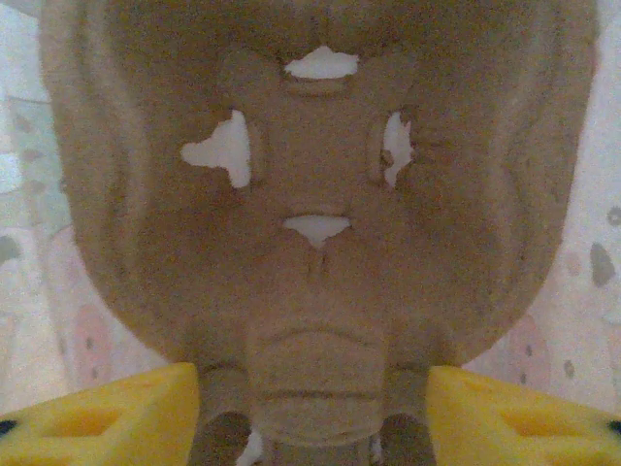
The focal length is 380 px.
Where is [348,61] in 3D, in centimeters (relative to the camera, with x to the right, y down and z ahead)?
(1.1, -5.1, 11.1)

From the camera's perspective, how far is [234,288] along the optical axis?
0.332 feet

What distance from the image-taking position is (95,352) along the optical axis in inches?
5.53

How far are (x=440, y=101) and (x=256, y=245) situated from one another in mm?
64

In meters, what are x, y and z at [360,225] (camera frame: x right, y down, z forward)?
(0.016, -0.003, 0.121)

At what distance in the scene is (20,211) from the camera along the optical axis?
0.125 metres

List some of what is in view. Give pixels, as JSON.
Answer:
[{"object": "brown pulp carrier", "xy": [310, 243]}]

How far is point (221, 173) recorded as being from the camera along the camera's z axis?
0.115 meters

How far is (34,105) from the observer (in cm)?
11.6

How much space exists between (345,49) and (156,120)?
0.057m

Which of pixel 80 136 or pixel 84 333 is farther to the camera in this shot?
pixel 84 333

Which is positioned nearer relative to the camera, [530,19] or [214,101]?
[530,19]

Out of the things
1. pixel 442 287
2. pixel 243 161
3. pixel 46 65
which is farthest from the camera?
pixel 243 161

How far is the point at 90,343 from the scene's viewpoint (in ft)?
0.457

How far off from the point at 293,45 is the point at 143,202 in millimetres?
60

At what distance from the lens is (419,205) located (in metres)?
0.108

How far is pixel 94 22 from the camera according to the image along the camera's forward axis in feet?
0.230

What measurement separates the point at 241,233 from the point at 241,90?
1.65 inches
